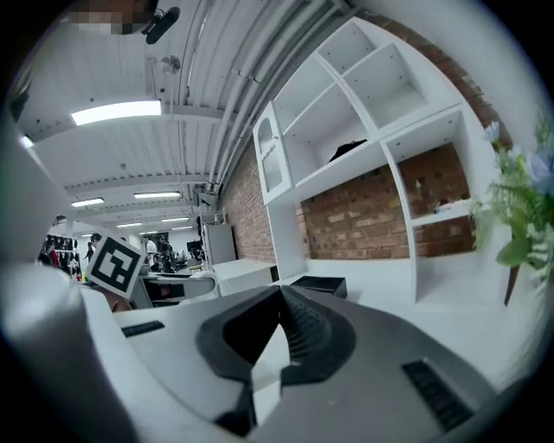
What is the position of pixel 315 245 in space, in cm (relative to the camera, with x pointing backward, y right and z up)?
(-91.9, 26.1, -17.1)

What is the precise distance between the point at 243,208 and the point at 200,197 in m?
2.07

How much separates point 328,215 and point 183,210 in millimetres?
4605

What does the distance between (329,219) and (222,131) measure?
1679mm

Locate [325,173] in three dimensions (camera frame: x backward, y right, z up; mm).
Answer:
(-503, 191, 199)

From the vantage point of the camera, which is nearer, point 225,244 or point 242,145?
point 242,145

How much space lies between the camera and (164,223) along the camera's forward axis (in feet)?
11.48

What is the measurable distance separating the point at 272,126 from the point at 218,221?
94.37 inches

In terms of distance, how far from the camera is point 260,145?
33.06 inches

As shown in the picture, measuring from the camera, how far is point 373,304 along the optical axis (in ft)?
1.08

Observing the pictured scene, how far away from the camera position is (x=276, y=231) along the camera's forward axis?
0.84m

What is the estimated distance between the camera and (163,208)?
3.32 meters

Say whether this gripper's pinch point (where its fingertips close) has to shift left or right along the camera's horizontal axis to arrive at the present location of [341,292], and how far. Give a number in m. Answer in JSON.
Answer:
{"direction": "right", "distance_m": 0.225}

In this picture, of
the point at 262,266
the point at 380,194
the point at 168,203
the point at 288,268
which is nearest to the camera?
the point at 380,194

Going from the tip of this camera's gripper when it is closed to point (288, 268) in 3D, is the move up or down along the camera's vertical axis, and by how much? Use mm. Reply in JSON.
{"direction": "down", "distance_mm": 259}

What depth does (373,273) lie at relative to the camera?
20.19 inches

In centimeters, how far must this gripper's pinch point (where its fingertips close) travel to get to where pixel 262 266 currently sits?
134.8

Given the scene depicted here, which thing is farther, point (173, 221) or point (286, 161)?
point (173, 221)

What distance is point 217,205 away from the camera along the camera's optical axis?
391.5 centimetres

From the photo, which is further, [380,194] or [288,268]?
[288,268]

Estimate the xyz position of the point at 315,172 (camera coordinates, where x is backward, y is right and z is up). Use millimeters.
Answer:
(-503, 147, 200)

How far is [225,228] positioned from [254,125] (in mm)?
1933

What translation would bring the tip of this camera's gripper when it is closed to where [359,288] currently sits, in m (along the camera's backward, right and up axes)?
(-0.345, 0.335, -0.220)

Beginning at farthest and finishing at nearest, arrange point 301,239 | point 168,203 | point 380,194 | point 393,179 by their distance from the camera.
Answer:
point 168,203, point 301,239, point 380,194, point 393,179

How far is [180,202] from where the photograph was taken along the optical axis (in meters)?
3.61

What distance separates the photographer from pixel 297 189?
0.64 m

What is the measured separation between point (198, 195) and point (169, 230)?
1.80 metres
